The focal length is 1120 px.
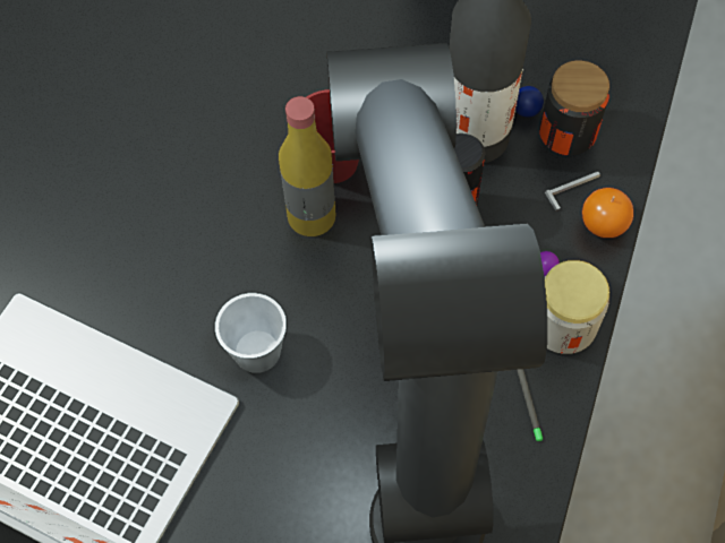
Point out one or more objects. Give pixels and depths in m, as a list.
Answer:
- jar (574,108): 1.335 m
- cup (252,332): 1.319 m
- bottle (306,172): 1.251 m
- laptop (70,431): 1.260 m

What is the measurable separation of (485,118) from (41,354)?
0.589 meters

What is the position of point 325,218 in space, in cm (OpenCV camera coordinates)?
(-4.4, -6.4, 135.4)

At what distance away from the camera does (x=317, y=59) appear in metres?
1.500

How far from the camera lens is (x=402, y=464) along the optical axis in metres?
0.967

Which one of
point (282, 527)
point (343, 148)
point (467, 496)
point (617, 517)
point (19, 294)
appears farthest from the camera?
point (617, 517)

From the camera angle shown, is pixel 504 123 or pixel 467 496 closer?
pixel 467 496

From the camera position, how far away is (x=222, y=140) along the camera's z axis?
4.737 feet

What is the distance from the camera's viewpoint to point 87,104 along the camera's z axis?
1.471 metres

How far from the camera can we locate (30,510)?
3.695 ft

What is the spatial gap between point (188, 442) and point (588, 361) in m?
0.468

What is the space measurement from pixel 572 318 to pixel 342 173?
13.88 inches

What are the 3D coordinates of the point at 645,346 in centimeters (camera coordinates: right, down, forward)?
(57.3, 15.3, 225.3)

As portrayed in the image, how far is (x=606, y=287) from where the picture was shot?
1.233 m

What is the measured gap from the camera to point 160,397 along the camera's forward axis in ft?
4.187

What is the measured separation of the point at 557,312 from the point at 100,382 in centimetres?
52.4

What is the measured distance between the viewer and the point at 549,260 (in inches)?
52.20

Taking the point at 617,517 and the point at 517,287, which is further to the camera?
the point at 617,517
